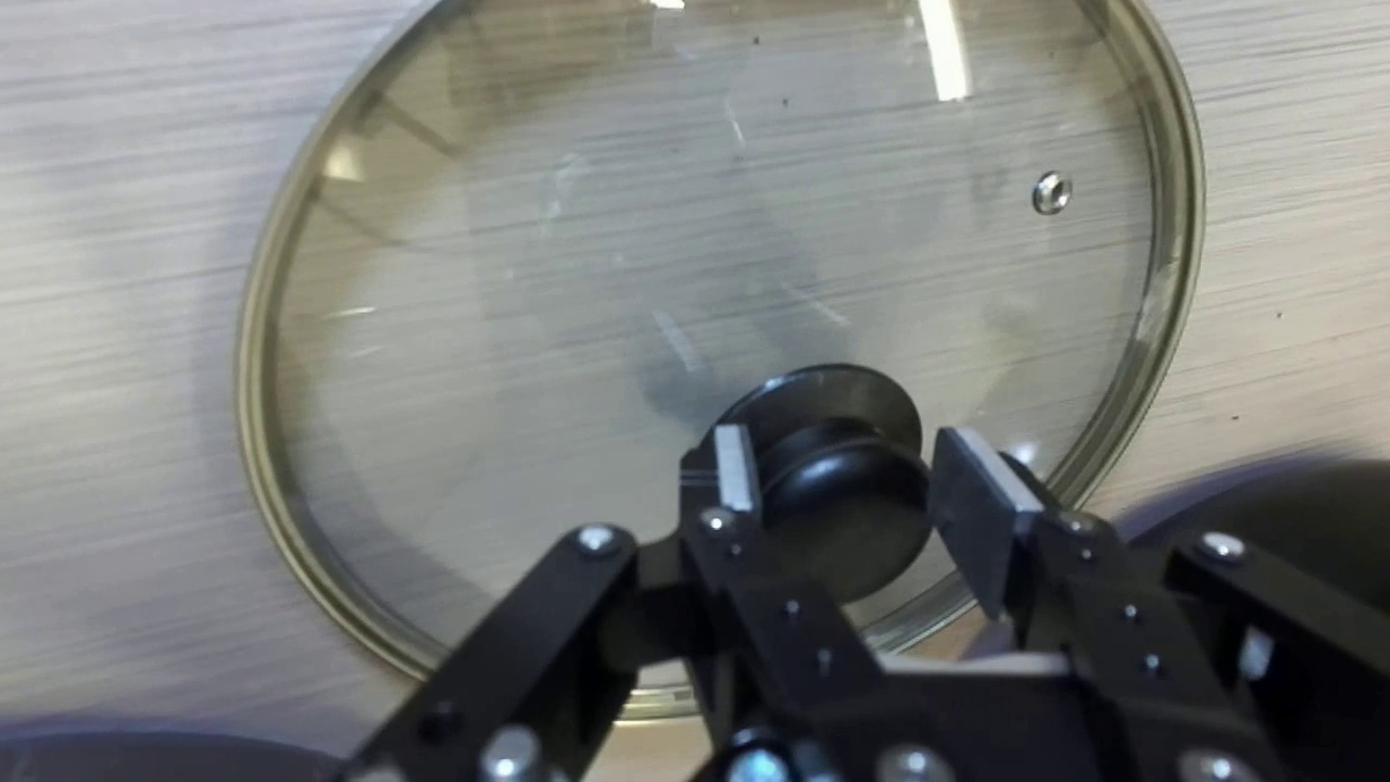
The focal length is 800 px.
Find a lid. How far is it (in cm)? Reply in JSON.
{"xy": [639, 202], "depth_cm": 17.9}
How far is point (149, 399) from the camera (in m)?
0.173
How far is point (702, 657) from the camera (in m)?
0.124
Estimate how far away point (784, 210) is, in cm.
19.0
